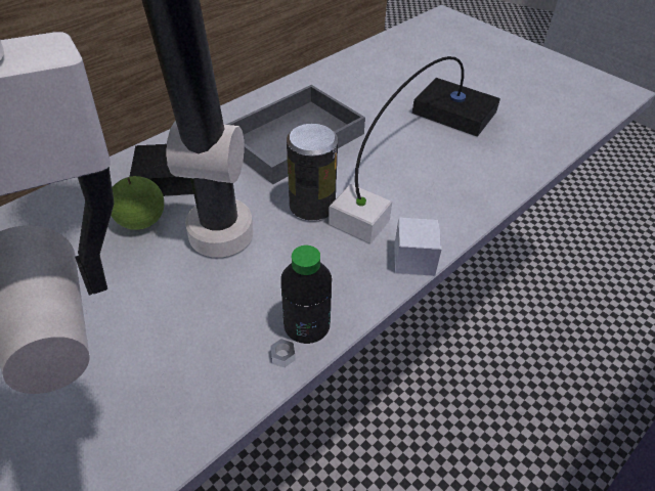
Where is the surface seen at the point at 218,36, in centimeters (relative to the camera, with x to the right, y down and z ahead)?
(-21.6, -41.4, 109.0)

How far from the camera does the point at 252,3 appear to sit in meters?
1.104

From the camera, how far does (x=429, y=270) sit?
700 mm

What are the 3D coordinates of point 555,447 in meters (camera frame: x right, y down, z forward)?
(0.501, 0.445, 1.213)

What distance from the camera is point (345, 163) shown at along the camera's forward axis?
33.90 inches

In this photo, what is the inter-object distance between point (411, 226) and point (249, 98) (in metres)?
0.446

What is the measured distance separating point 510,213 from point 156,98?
69.8 cm

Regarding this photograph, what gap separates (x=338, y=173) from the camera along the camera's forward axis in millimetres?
844

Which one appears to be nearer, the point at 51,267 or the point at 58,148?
the point at 58,148

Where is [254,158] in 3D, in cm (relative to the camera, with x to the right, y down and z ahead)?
(-11.0, -13.1, 82.6)

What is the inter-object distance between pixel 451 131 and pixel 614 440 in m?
0.818

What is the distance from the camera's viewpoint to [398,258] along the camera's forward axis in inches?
27.06

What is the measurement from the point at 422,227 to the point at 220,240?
0.255 metres

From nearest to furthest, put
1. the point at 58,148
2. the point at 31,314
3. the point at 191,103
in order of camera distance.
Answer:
the point at 58,148 → the point at 31,314 → the point at 191,103

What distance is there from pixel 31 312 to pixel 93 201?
74 mm

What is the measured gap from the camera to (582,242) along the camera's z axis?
1642 mm

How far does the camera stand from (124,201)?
70.6 cm

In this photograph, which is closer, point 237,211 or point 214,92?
point 214,92

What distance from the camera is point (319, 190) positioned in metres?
0.728

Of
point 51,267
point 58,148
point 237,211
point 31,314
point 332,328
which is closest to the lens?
point 58,148

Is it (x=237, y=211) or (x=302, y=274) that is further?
(x=237, y=211)

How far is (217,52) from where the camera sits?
111.0 centimetres

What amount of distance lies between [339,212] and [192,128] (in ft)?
0.767
